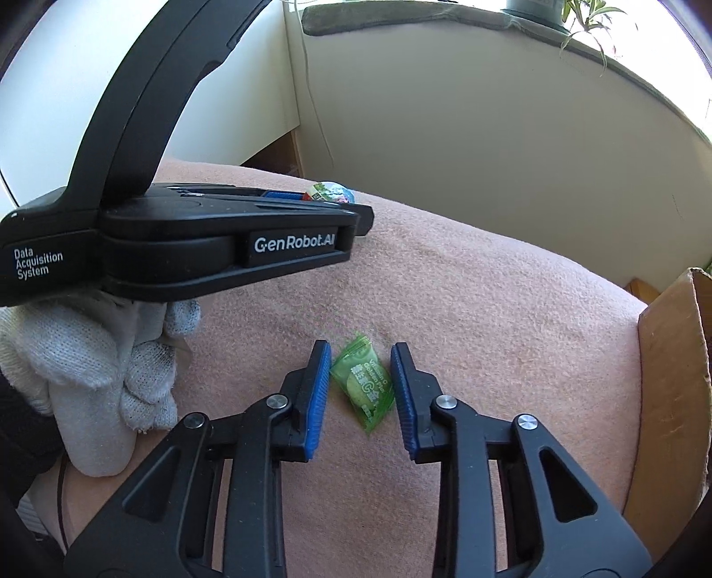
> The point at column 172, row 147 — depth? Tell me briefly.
I'd estimate 35.3cm.
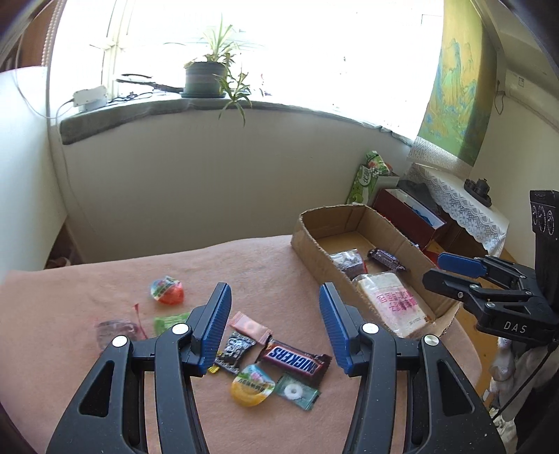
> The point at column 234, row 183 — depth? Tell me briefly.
I'd estimate 70.4cm.
